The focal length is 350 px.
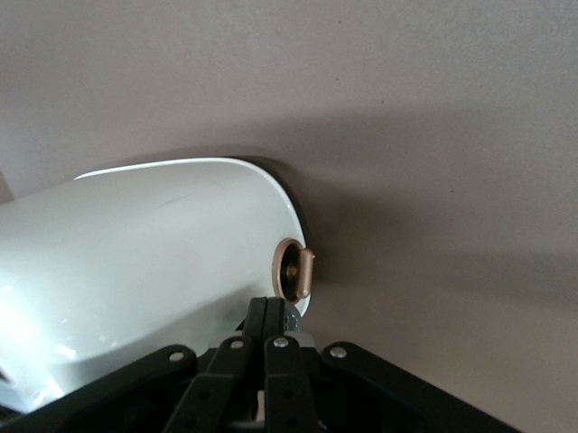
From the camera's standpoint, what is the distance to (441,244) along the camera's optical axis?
201 mm

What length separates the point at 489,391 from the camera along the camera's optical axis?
8.72 inches

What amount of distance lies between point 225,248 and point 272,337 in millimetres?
60

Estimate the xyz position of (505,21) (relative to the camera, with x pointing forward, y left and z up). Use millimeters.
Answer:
(155, -96, 89)

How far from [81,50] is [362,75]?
210 millimetres

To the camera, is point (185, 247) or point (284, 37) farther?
point (284, 37)

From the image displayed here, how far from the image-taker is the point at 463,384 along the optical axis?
0.745 ft

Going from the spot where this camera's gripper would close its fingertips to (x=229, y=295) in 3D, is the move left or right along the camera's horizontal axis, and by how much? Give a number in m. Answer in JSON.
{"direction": "left", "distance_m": 0.019}

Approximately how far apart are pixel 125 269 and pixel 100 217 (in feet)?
0.10

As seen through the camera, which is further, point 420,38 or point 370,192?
point 370,192

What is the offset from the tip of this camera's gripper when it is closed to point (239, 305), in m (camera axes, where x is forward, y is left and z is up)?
(0.008, 0.015, 0.012)

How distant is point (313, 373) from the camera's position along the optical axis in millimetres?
101

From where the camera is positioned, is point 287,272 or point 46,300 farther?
point 287,272

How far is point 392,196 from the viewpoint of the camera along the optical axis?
0.663ft

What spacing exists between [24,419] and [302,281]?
5.38 inches

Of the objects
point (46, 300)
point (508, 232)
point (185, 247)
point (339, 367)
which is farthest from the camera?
point (508, 232)

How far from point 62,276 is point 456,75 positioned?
0.19 metres

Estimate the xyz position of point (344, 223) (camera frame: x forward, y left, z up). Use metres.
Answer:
(0.220, -0.033, -0.004)

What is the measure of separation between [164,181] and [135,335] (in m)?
0.08

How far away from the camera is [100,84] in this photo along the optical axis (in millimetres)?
257

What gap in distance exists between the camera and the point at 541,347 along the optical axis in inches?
7.84

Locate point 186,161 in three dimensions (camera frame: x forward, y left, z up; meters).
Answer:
(0.223, 0.068, 0.036)

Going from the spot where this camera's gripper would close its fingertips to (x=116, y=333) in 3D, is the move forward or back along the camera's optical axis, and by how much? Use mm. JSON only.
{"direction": "back", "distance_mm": 32}

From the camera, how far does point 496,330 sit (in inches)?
8.10

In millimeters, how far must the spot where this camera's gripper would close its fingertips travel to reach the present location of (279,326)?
25

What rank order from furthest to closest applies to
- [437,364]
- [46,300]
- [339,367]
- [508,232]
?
[437,364], [508,232], [46,300], [339,367]

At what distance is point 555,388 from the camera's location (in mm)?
204
